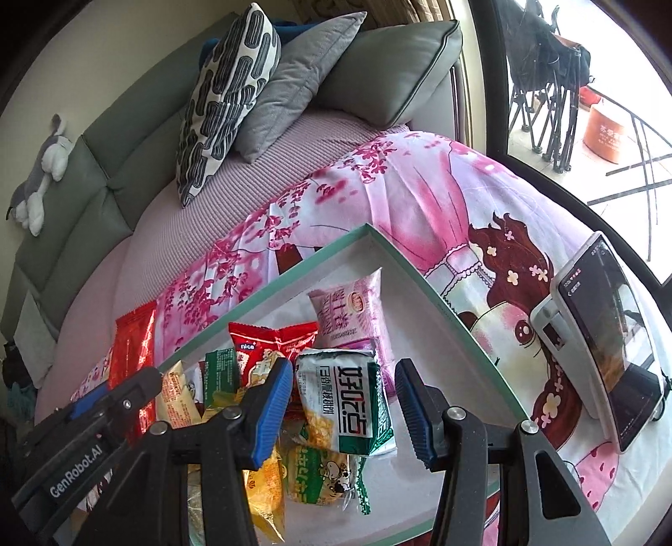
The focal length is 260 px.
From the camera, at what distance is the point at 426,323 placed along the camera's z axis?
190 mm

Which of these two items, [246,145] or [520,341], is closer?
[520,341]

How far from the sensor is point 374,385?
0.391 ft

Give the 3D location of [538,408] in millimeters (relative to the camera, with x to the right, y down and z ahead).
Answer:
(141, 80, 132)

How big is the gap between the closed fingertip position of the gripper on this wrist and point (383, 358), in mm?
43

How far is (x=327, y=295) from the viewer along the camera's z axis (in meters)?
0.196

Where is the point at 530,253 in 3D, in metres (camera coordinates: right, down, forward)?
(0.173, -0.040, 0.188)

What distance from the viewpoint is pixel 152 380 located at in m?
0.116

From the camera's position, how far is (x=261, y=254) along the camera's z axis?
11.90 inches

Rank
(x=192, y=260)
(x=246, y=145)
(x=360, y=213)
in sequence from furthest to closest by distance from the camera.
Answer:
(x=246, y=145)
(x=192, y=260)
(x=360, y=213)

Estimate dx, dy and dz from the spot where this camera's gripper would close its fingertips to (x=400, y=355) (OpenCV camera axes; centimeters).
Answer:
(4.4, 0.8, 5.8)

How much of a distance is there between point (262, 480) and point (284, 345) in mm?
95

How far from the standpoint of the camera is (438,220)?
9.25 inches

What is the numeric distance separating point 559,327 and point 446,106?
49.1 centimetres

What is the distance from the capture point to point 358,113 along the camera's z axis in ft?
1.321

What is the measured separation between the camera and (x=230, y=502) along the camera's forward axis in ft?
0.134

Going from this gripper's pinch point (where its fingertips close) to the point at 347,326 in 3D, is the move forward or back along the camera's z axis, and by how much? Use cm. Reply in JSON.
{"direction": "forward", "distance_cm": 4.8}

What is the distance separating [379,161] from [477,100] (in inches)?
26.73

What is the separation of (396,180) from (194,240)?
33.9cm

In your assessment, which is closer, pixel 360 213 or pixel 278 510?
pixel 278 510

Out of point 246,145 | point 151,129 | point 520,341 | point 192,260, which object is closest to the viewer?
point 520,341

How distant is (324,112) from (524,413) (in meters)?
0.588

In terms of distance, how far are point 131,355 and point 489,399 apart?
243 mm

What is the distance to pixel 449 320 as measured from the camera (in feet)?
0.565

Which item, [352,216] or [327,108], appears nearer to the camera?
[352,216]

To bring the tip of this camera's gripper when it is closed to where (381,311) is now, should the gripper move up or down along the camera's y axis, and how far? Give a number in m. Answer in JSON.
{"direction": "up", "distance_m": 0.026}

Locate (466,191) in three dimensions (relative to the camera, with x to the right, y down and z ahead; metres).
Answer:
(0.138, -0.116, 0.245)
